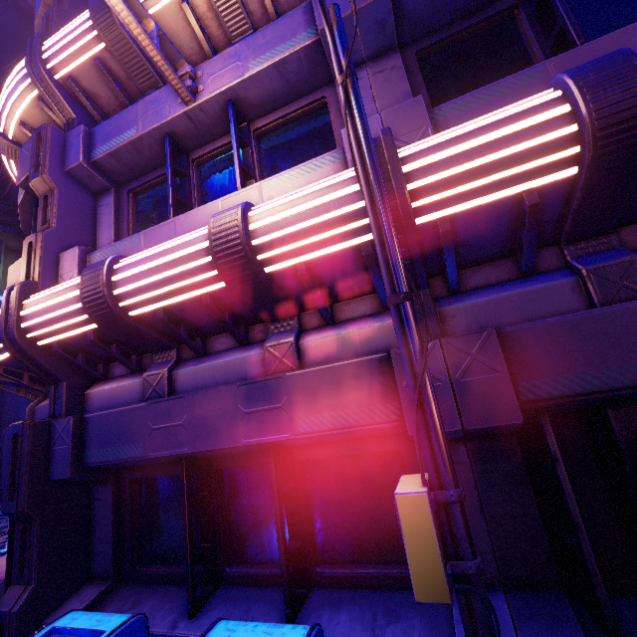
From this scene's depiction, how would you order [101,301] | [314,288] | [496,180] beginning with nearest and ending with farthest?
1. [496,180]
2. [314,288]
3. [101,301]

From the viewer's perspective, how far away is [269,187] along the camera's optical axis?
12.6 ft

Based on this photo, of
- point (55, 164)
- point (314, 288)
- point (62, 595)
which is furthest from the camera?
point (55, 164)

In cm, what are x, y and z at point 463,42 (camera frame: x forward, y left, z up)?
(407, -185, 353)

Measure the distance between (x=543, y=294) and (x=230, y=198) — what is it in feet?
11.8

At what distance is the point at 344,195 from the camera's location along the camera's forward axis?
112 inches

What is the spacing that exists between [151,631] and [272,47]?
23.1 ft

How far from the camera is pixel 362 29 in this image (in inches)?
153

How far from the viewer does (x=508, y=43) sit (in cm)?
387

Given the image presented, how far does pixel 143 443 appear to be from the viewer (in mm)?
3789

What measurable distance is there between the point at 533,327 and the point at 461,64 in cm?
359

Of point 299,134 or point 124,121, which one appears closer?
point 299,134

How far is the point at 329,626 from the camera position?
288 cm

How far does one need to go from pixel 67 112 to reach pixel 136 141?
6.47 feet

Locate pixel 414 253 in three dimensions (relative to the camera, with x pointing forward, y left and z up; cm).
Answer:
(277, -84, 57)

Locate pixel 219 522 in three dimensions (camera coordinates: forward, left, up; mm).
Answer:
(3912, 1216, -2500)

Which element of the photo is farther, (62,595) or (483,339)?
(62,595)

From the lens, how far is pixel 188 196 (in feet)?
16.3

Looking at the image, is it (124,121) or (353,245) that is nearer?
(353,245)

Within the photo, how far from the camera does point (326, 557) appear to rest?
11.5 ft

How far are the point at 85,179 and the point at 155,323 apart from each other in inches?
133

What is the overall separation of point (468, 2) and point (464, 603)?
5781mm

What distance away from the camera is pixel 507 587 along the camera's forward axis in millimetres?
2686
